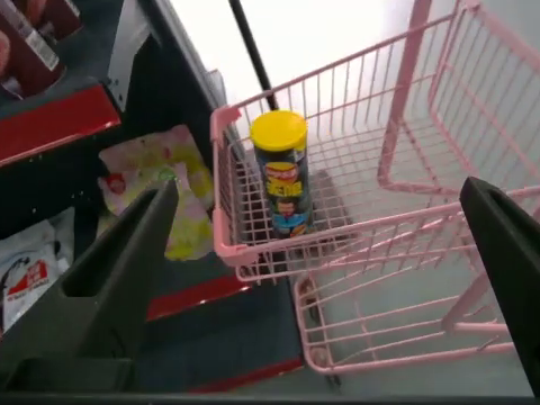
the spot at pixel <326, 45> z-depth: 196.2 centimetres
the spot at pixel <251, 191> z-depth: 66.6 centimetres
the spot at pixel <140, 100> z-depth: 72.5 centimetres
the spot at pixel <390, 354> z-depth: 99.1 centimetres
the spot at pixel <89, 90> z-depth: 37.7 centimetres
